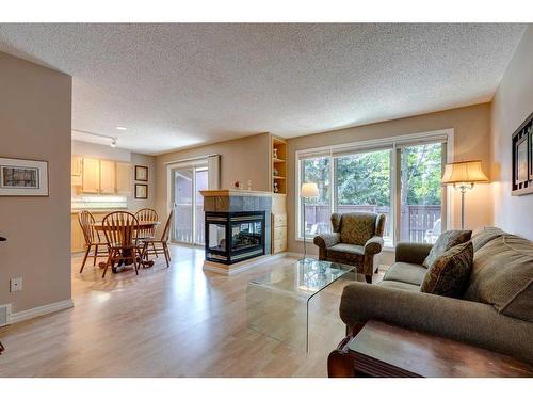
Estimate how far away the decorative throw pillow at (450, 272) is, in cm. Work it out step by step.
Opposite edges: (459, 244), (459, 298)
Physical size ≈ 29.1 cm
Size in pixels = 298 - 244 = 54 px
Focal length ≈ 250 px
Distance from the camera = focal length × physical size / size in pixels = 250 × 29.1 / 54 = 134.7 cm
